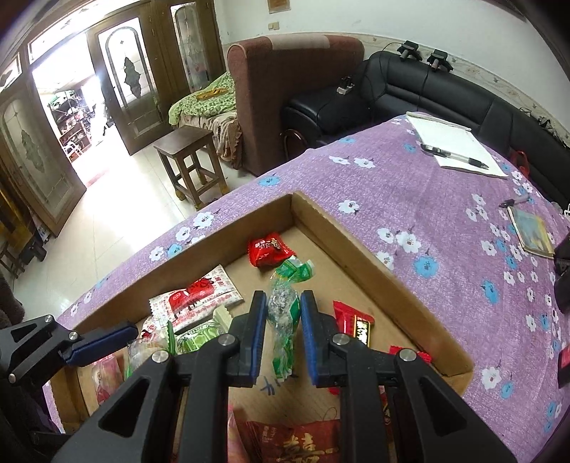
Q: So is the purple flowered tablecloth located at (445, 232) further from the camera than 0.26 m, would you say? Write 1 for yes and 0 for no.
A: 0
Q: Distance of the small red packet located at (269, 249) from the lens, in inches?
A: I'd estimate 6.8 in.
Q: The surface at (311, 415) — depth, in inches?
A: It's roughly 4.3 in from the lens.
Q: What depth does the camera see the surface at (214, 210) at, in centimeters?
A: Close to 21.9 cm.
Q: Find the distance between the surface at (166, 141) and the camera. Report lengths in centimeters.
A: The surface at (166, 141) sits about 106.1 cm away.
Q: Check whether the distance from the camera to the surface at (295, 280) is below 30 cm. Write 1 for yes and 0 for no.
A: 1
